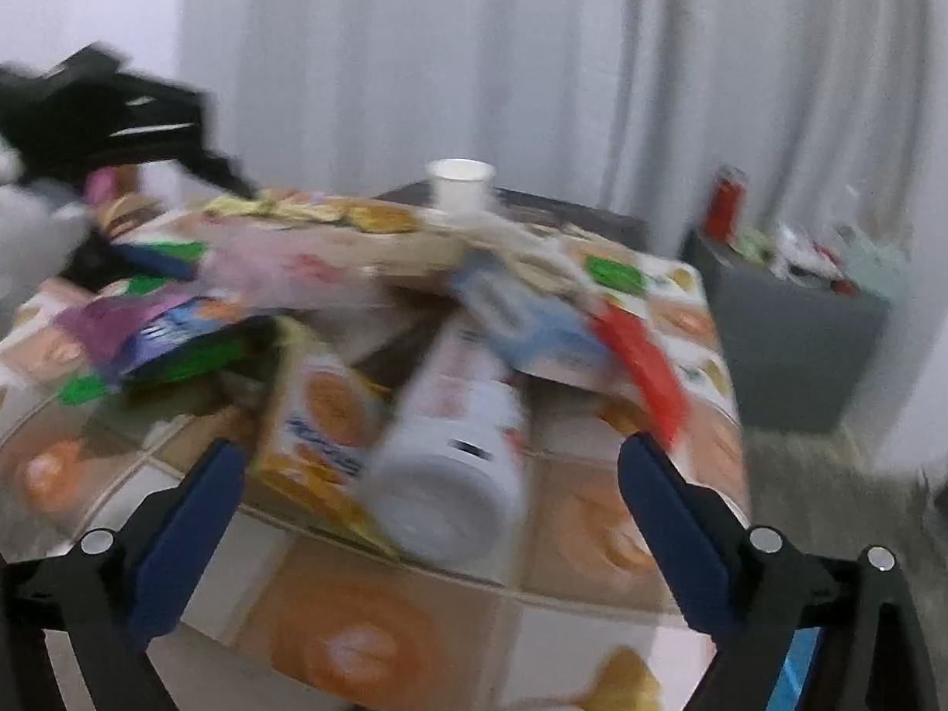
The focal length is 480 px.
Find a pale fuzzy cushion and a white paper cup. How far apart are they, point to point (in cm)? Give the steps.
Pale fuzzy cushion: at (219, 683), depth ≈ 15.3 cm
White paper cup: at (461, 182), depth ≈ 53.7 cm
Offset in the image plane ≈ 34.5 cm
Depth offset = 53.7 − 15.3 = 38.4 cm
Straight-line distance = √(offset in the image plane² + depth offset²) = √(34.5² + 38.4²) = 51.6 cm
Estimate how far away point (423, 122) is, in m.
1.21
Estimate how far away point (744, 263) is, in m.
0.88
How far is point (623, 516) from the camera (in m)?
0.22
